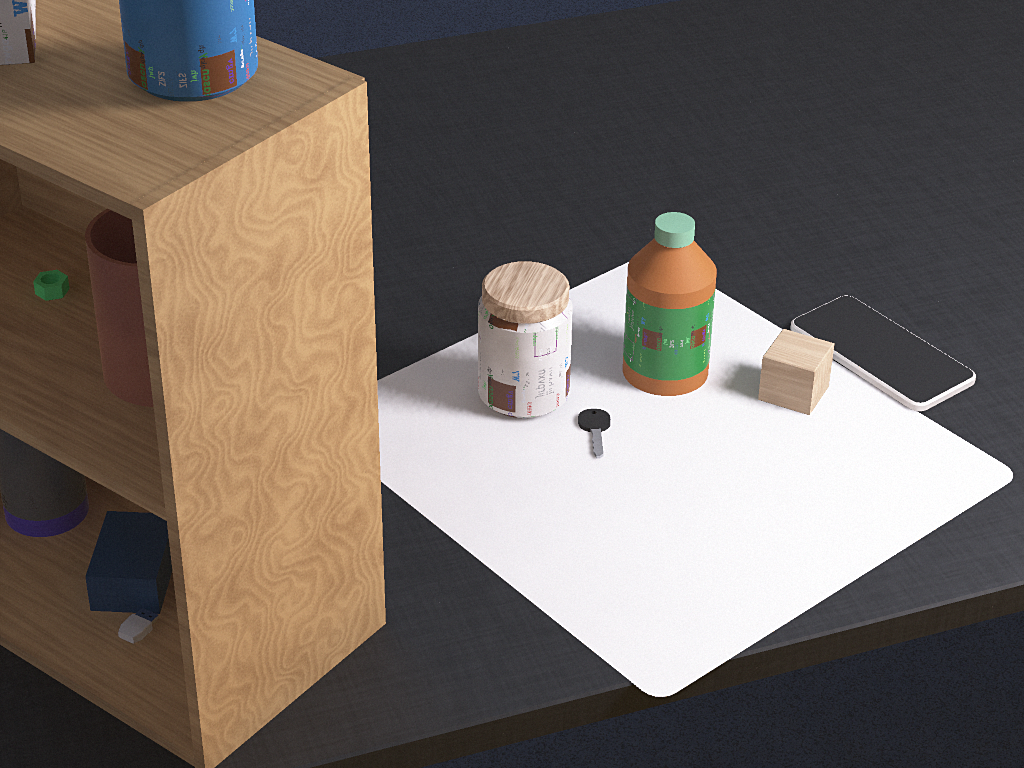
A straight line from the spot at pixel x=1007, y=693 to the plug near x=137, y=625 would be 1.30 meters long.
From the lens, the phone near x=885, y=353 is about 1.65 meters away.
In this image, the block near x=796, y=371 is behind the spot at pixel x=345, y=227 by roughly 0.38 meters.
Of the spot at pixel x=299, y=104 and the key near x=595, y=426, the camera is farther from the key near x=595, y=426.
